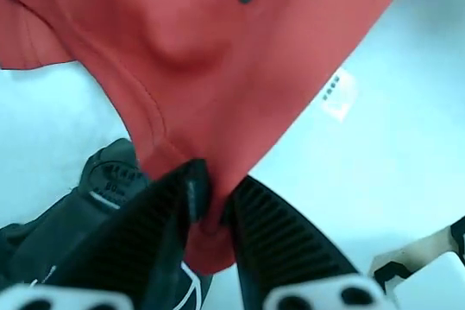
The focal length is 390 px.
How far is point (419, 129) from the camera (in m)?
0.210
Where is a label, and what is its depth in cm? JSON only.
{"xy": [115, 180], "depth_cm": 20.6}
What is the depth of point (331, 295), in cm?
7.6
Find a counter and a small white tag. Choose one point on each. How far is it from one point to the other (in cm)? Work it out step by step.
Counter: at (438, 66), depth ≈ 19.8 cm
Small white tag: at (336, 93), depth ≈ 20.8 cm
Difference in the image plane ≈ 5.1 cm
Depth difference = 20.8 - 19.8 = 1.0 cm
Total distance = sqrt(difference in the image plane^2 + depth difference^2) = sqrt(5.1^2 + 1.0^2) = 5.2 cm
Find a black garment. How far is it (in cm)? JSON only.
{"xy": [34, 248], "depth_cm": 23.0}
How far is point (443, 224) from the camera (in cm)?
22.8
